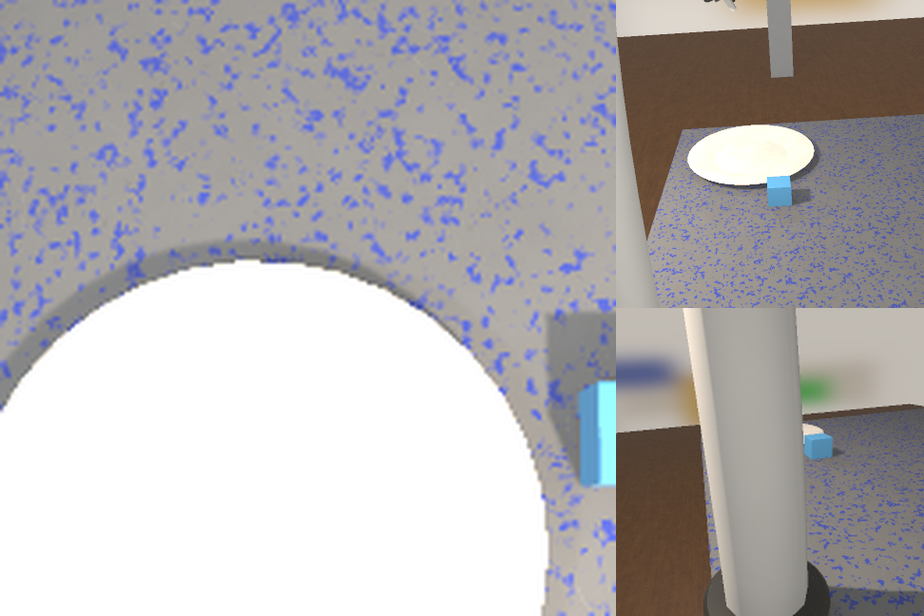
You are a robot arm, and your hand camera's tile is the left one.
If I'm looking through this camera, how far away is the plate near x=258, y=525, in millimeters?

444 mm

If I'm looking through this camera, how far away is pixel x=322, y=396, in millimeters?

453 mm

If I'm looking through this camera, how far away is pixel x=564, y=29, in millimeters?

484 mm

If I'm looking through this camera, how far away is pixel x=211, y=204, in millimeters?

477 mm

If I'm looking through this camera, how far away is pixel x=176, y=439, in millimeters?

453 mm

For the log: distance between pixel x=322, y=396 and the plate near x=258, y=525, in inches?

2.5 in

